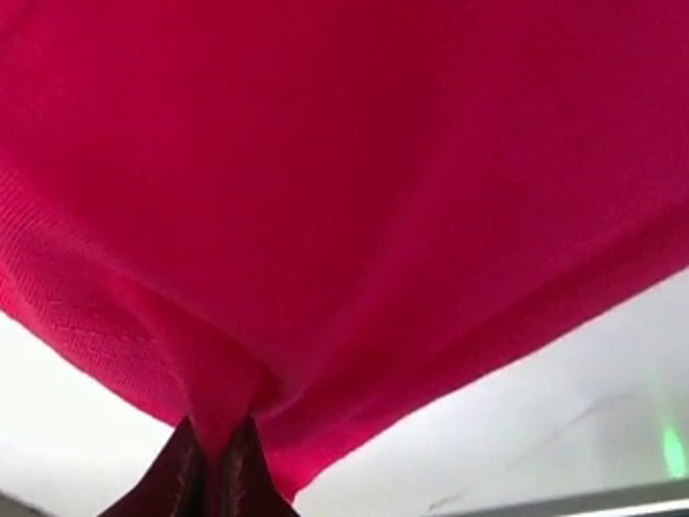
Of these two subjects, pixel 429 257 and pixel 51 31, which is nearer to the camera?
pixel 51 31

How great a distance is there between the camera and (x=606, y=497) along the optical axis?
266 millimetres

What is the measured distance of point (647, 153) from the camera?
0.14m

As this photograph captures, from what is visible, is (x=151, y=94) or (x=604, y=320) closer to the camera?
(x=151, y=94)

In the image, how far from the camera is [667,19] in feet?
0.41

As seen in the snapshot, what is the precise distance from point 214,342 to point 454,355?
0.156 feet

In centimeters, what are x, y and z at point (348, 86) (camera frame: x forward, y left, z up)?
(12.2, 0.0, 2.5)

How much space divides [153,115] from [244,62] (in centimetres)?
1.6

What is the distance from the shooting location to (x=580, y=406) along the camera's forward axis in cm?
22.2

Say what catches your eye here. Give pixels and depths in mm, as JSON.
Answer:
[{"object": "cloth", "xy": [372, 106], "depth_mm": 124}]

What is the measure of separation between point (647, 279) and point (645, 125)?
0.03m

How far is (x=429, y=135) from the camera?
5.05 inches

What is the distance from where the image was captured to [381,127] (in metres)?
0.13

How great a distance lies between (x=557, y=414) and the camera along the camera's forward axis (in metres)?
0.23

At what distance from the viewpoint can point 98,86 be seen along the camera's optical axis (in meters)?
0.12

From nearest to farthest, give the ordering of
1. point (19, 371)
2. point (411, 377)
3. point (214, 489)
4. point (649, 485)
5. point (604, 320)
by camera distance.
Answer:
point (214, 489) < point (411, 377) < point (604, 320) < point (19, 371) < point (649, 485)

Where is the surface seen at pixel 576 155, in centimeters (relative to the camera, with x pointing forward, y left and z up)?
(13.4, -3.6, 1.6)
